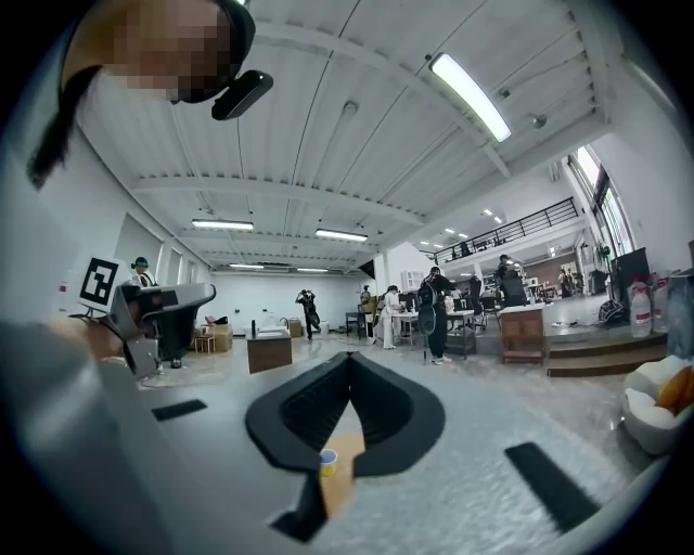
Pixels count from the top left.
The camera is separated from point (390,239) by 4.32 m.
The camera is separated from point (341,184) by 2.34 m.
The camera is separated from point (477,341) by 2.27 m.
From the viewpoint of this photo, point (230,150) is 1.42 m away.
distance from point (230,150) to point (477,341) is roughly 4.65 m
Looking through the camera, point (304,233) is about 3.87 m away.
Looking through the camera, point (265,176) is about 1.96 m away.
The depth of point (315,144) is 1.60 m.
